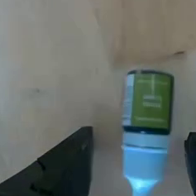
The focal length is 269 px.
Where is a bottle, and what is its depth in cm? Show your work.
Position in the image: (148, 132)
Opposite edges: (123, 134), (168, 138)
Size in the image = √((168 − 123)² + (138 − 134)²) = 45 px
Actual size ≈ 1.8 cm
Depth = focal length × actual size ÷ size in the image = 269 × 1.8 ÷ 45 = 10.8 cm
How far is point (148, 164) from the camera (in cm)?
10.3
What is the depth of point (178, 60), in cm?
12.0
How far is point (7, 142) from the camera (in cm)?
11.7
